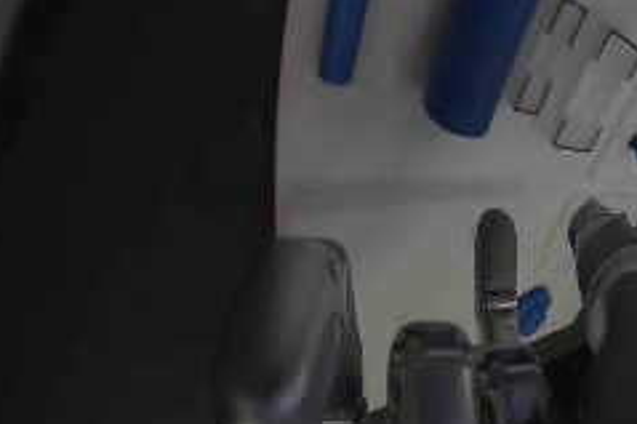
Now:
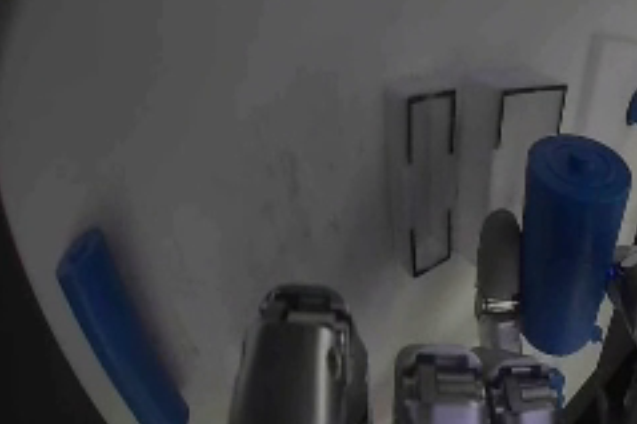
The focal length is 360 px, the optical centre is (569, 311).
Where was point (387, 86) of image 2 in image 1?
out of view
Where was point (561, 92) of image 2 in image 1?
out of view
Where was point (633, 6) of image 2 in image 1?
out of view
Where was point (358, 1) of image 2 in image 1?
out of view
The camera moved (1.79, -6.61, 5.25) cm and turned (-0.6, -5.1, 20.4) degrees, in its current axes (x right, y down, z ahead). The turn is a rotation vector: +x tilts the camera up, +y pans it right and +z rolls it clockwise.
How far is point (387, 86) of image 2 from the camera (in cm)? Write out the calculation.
In image 1: out of view, so can't triangulate
Depth by eye ≈ 9.5 cm
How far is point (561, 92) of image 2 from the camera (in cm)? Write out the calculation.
In image 1: out of view, so can't triangulate
Depth by eye ≈ 14.9 cm
